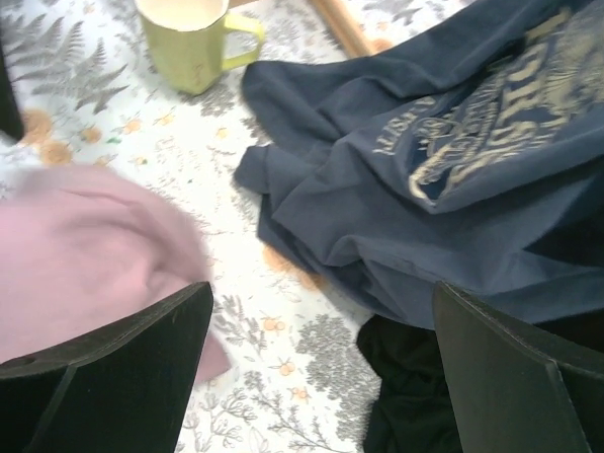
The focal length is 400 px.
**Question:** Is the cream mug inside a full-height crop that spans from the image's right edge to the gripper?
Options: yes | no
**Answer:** no

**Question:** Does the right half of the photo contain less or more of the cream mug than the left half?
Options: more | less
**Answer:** less

